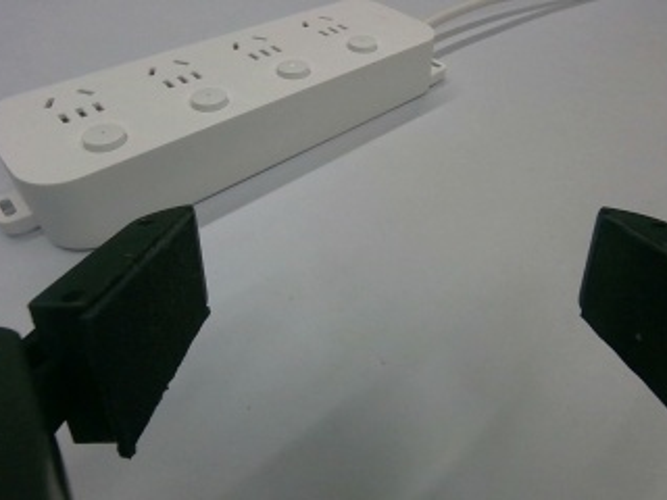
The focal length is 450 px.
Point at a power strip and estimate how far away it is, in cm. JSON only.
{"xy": [126, 140], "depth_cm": 16.1}
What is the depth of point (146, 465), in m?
0.118
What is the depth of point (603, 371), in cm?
14.1
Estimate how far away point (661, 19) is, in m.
0.348
